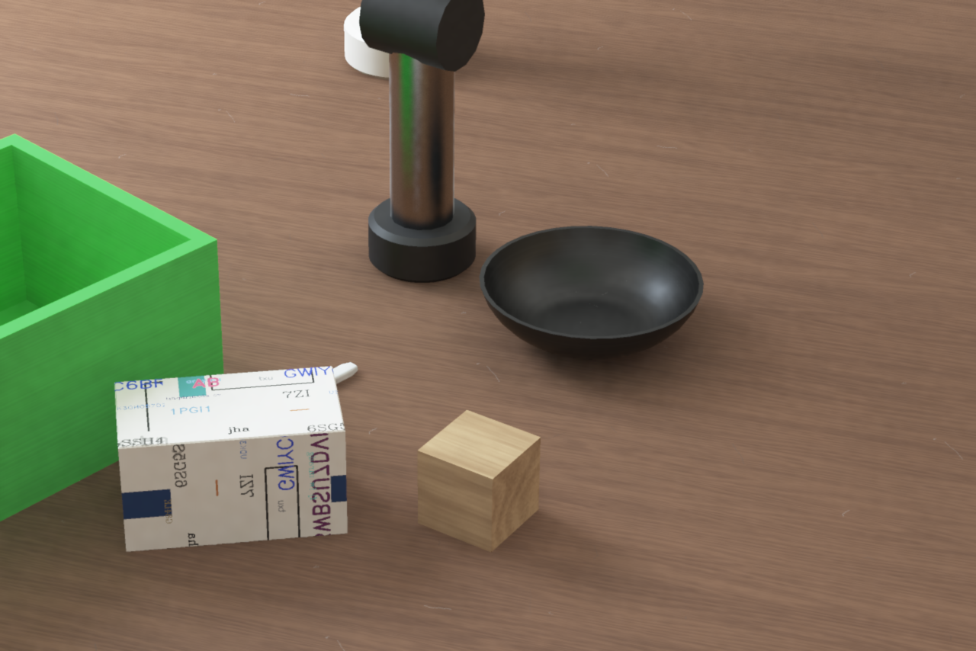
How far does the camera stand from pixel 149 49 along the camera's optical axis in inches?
78.42

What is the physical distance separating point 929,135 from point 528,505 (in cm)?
59.8

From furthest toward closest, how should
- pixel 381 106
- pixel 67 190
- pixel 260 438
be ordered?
pixel 381 106 > pixel 67 190 > pixel 260 438

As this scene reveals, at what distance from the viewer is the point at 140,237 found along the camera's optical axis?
1517 millimetres

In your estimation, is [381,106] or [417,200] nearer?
[417,200]

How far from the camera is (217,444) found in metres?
1.380

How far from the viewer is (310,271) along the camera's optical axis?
1.687 meters

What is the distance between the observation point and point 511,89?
193.8 centimetres

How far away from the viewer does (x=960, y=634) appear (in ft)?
4.442

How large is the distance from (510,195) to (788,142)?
0.232 m

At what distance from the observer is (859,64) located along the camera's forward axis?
1.986 m

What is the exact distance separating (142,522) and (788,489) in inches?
15.19

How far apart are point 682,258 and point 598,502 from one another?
0.792 ft

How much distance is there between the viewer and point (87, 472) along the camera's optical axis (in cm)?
147.1

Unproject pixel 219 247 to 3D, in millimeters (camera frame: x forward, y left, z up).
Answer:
(1714, 188, 55)

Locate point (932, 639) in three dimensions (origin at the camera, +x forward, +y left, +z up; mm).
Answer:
(1350, -246, -173)

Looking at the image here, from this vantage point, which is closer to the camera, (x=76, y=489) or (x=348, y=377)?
(x=76, y=489)
